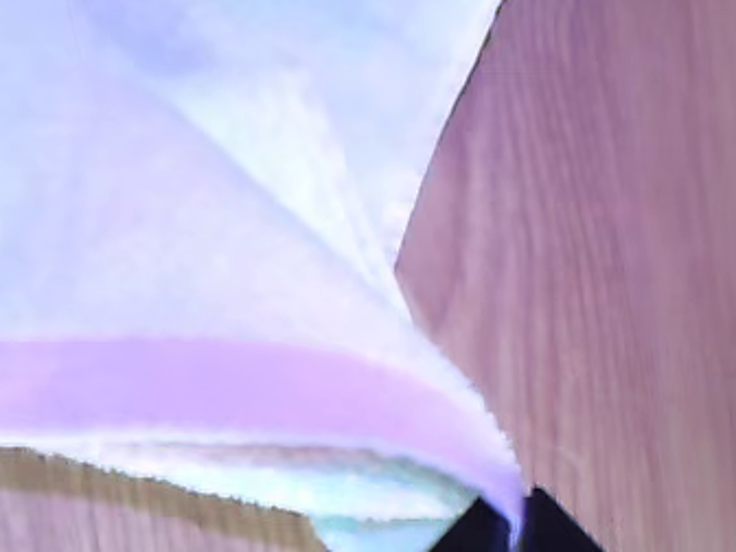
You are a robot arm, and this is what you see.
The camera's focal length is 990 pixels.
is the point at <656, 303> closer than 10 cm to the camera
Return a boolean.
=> false
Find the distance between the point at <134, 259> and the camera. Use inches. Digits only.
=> 6
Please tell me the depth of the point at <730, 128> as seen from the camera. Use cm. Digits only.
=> 26
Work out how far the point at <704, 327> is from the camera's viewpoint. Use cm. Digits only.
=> 25
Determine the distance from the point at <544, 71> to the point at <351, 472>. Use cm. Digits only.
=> 14
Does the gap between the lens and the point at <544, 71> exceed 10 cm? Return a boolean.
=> true
